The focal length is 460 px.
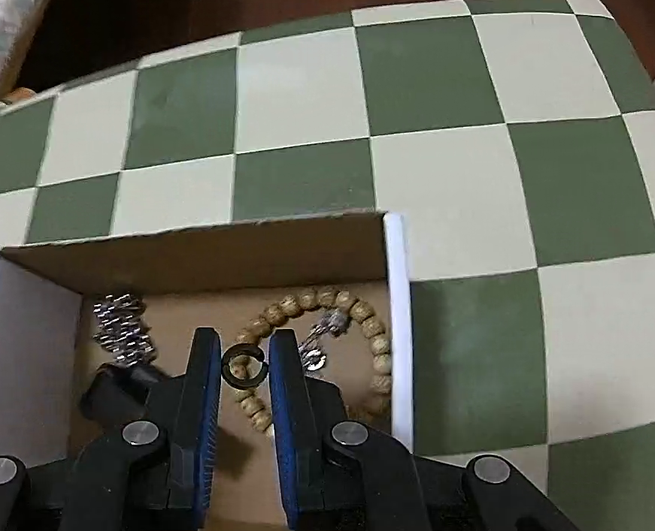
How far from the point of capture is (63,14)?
1050mm

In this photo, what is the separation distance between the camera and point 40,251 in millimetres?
178

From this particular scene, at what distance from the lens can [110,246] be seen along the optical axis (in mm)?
173

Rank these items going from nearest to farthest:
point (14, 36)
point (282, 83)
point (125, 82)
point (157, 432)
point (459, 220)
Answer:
point (157, 432) < point (459, 220) < point (282, 83) < point (125, 82) < point (14, 36)

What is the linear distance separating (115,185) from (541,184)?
0.246 meters

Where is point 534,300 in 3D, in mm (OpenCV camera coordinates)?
(98, 18, 203)

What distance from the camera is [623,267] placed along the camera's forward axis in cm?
19.8

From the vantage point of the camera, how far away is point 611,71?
0.748 ft

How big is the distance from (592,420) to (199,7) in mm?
1102

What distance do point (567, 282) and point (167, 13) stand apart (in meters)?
1.096

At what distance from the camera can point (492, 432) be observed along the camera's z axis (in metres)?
0.189

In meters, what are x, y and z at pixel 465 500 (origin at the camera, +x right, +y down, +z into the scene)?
(0.025, 0.040, 0.071)

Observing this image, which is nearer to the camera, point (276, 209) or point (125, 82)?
point (276, 209)

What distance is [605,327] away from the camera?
0.631 feet

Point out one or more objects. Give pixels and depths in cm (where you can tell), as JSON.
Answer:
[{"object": "silver chain", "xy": [118, 324]}, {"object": "open cardboard box", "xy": [194, 251], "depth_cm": 17.9}, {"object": "wooden bead bracelet", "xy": [366, 315]}, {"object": "small dark ring", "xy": [243, 366]}]

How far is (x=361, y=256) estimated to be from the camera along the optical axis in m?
0.187

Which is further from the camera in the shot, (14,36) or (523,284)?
(14,36)

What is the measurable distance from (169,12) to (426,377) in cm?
108.5
